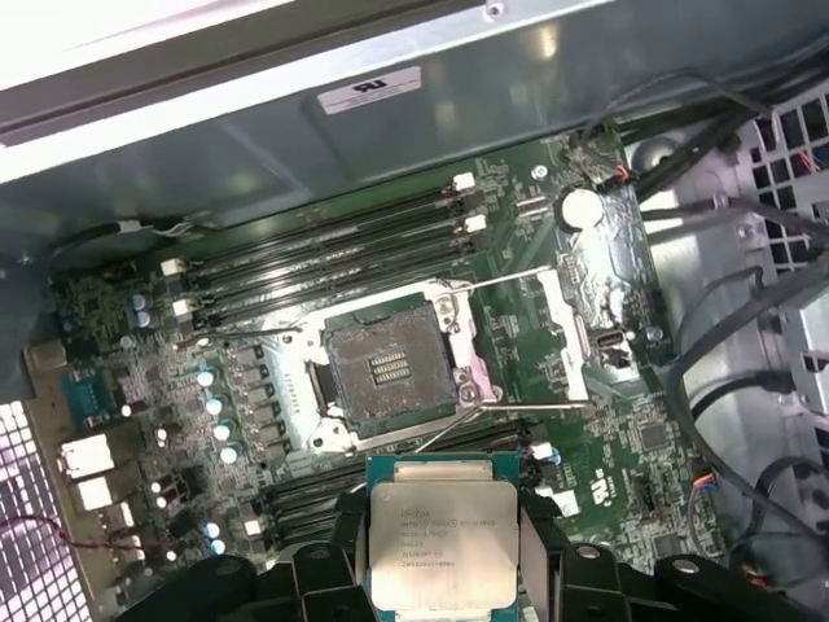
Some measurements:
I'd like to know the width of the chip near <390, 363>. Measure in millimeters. 59 mm.
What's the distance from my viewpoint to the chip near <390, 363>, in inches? 10.3 in.
